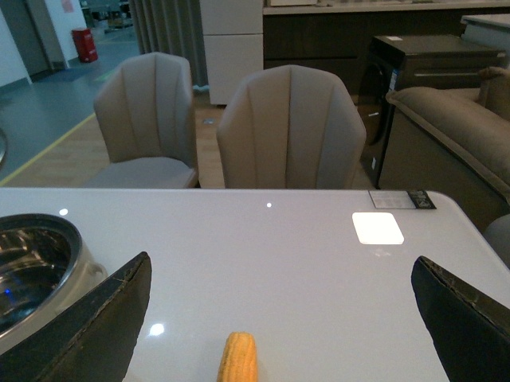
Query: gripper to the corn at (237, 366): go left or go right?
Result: Left.
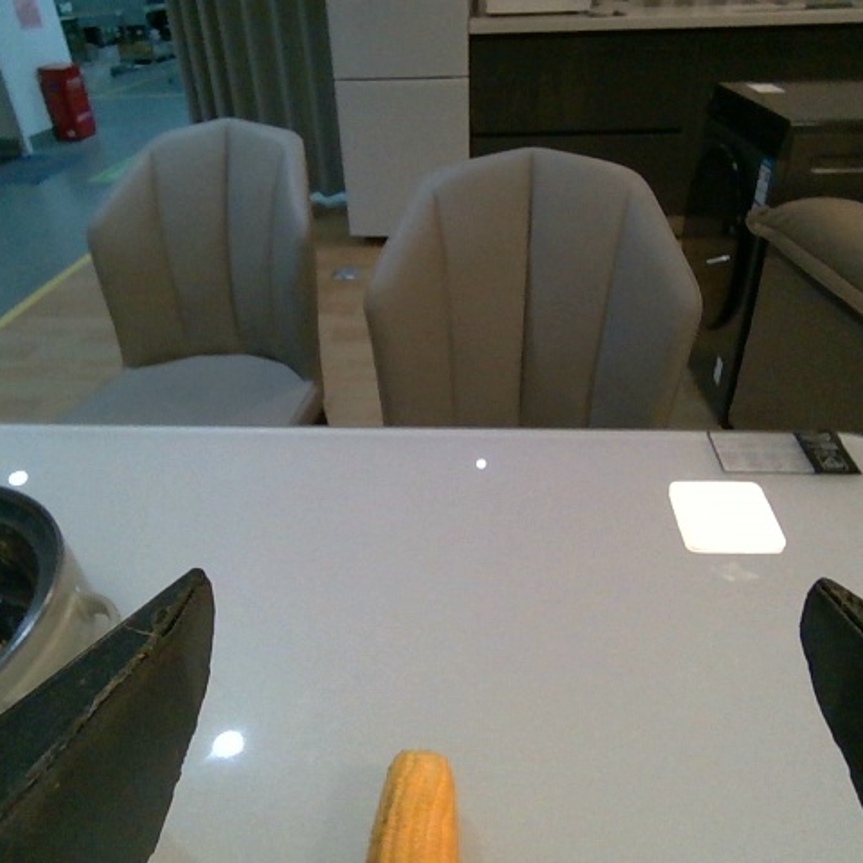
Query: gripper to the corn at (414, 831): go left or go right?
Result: Left.
